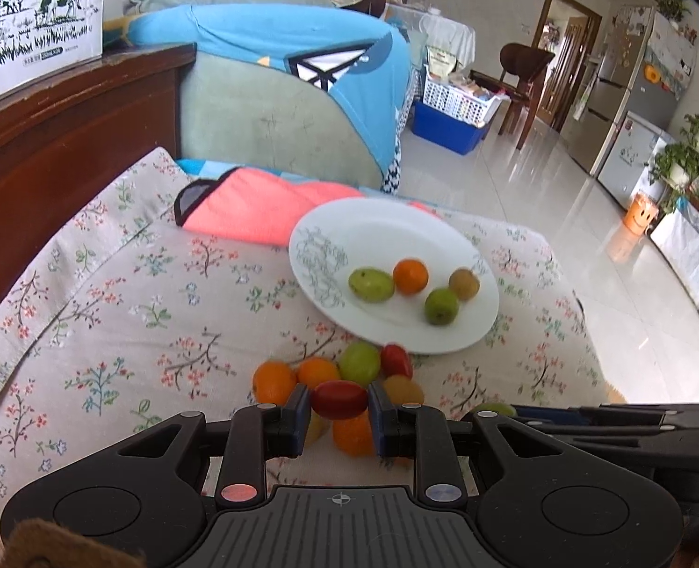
depth reading for the pink cloth at (248, 208) - 13.1 inches.
depth reading for the point at (586, 116) - 96.6 inches.
depth reading for the white plate at (435, 246) - 14.5 inches.
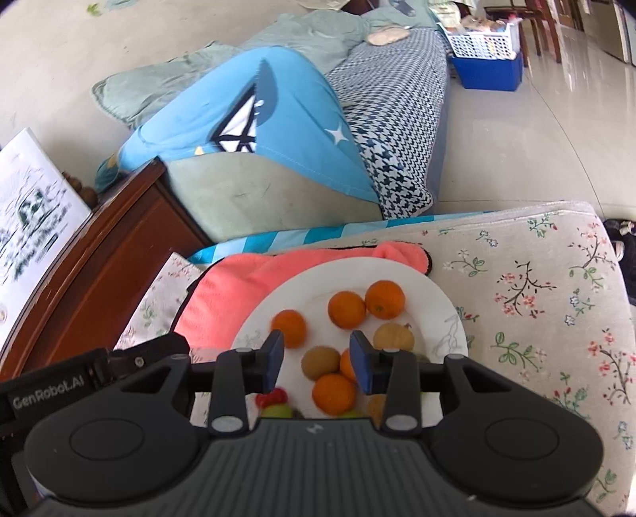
depth reading for the white plate at (441, 302) - 8.2 inches.
depth reading for the yellowish round fruit at (394, 336) - 7.7 inches.
depth reading for the brown kiwi at (321, 362) - 8.2 inches.
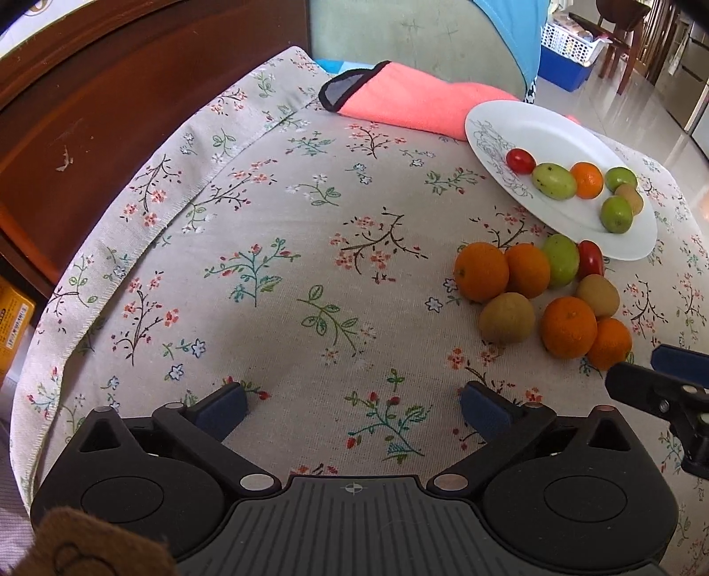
depth reading for the flowered tablecloth at (284, 231) - 7.9 inches.
depth reading for the point at (421, 50) - 13.3 inches.
depth reading for the point at (243, 358) - 6.3 inches.
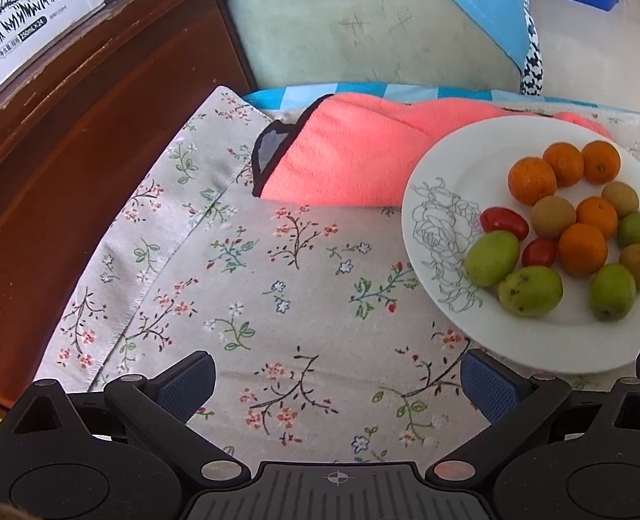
depth reading for the floral cloth at (253, 274) - 10.7 inches.
depth reading for the point at (429, 86) - 15.1 inches.
depth reading for the point at (309, 114) - 12.0 inches.
